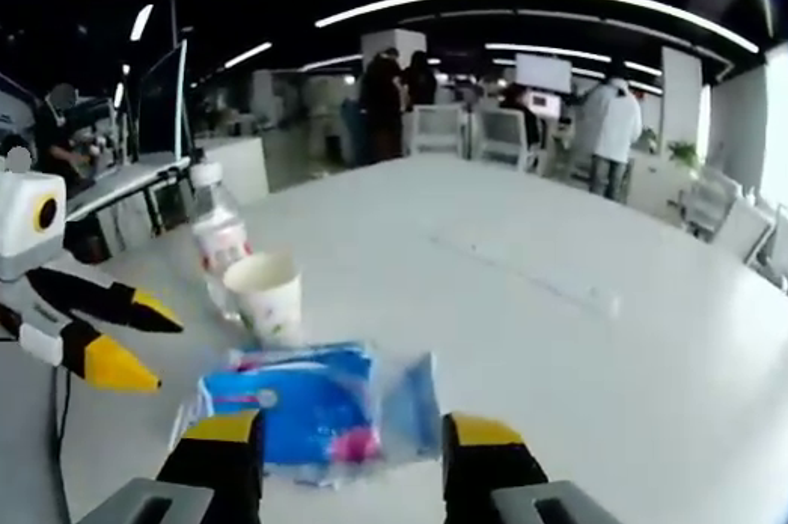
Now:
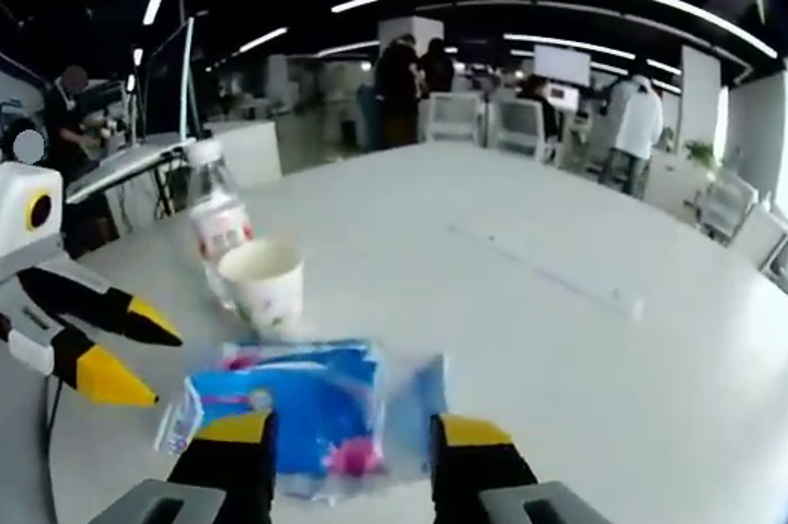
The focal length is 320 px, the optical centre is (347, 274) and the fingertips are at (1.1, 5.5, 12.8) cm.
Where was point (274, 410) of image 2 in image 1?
[267, 410]
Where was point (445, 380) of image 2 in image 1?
[433, 376]
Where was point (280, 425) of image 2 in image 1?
[269, 425]
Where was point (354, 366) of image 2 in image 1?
[352, 364]
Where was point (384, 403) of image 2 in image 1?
[379, 397]
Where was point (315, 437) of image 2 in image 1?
[318, 428]
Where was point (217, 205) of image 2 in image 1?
[219, 222]
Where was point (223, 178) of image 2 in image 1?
[224, 198]
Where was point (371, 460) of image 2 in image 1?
[370, 445]
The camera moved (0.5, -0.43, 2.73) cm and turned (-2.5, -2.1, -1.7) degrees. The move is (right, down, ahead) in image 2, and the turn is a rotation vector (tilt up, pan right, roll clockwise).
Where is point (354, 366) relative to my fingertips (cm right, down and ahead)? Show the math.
Match in image 1: (352, 364)
Lens distortion: small
With the camera's turn undone = (352, 364) rotated by (2.5, 2.1, 1.7) degrees = (361, 349)
Parallax in y = 349 - 366 = -17 px
Pixels from centre = 349 - 274 = 75 px
Depth = (focal length * move down - pixels from centre * move ahead) / parallax = (320 * (-0.43) - 75 * 2.73) / (-17) = (-137.6 - 204.75) / (-17) = -342.35 / (-17) = 20.1 cm
Right of the camera ≈ 0.5 cm
Down from the camera ≈ 6.0 cm
Offset = (right, down, depth) - fingertips = (0.5, 6.0, 20.1) - (1.1, 5.5, 12.8) = (-0.6, 0.5, 7.3) cm
Between the fingers? no
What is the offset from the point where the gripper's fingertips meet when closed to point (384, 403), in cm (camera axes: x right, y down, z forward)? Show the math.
Match in image 1: (379, 397)
Lens distortion: small
With the camera's turn undone = (379, 397) rotated by (2.5, 2.1, 1.7) degrees = (387, 383)
Parallax in y = 383 - 403 = -20 px
Pixels from centre = 383 - 274 = 109 px
Depth = (focal length * move down - pixels from centre * move ahead) / parallax = (320 * (-0.43) - 109 * 2.73) / (-20) = (-137.6 - 297.57) / (-20) = -435.17 / (-20) = 21.8 cm
Right of the camera ≈ 2.7 cm
Down from the camera ≈ 9.3 cm
Offset = (right, down, depth) - fingertips = (2.7, 9.3, 21.8) - (1.1, 5.5, 12.8) = (1.6, 3.8, 9.0) cm
Between the fingers? no
